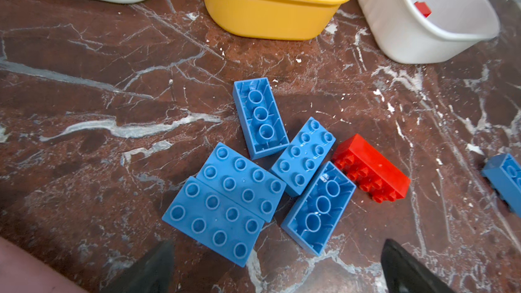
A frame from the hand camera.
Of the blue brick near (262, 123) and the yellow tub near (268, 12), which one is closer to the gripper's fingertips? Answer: the blue brick
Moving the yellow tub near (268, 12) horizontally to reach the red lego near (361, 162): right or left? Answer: right
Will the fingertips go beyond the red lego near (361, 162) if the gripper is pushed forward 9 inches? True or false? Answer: true
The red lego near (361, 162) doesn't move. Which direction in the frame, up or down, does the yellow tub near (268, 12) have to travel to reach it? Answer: down
